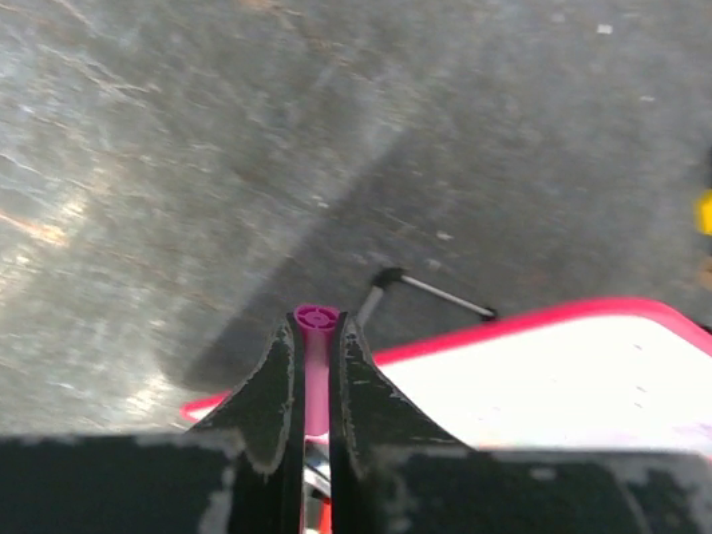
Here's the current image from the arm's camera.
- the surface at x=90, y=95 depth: 11.2in
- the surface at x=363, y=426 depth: 3.4in
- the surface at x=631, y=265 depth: 24.8in
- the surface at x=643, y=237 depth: 24.4in
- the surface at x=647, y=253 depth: 25.1in
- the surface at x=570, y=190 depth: 20.5in
